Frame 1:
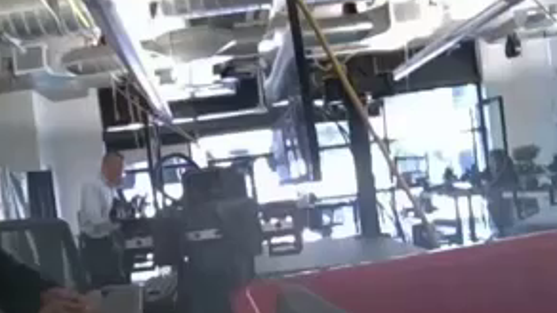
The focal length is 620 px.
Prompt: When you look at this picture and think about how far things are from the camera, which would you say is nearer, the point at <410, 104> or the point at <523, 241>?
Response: point at <523, 241>

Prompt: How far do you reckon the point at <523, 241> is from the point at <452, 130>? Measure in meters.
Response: 5.03

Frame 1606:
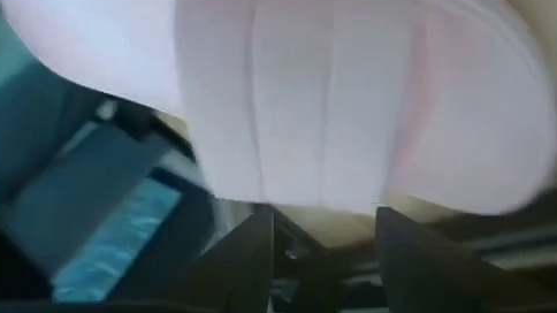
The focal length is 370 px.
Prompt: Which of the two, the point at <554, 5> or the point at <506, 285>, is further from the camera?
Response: point at <554, 5>

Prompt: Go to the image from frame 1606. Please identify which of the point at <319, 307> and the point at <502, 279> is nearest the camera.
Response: point at <502, 279>

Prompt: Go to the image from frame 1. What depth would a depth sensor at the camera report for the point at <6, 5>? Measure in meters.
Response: 4.03

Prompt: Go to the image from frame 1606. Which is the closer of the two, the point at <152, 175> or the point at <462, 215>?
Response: point at <462, 215>

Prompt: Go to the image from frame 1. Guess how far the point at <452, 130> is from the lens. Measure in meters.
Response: 5.50

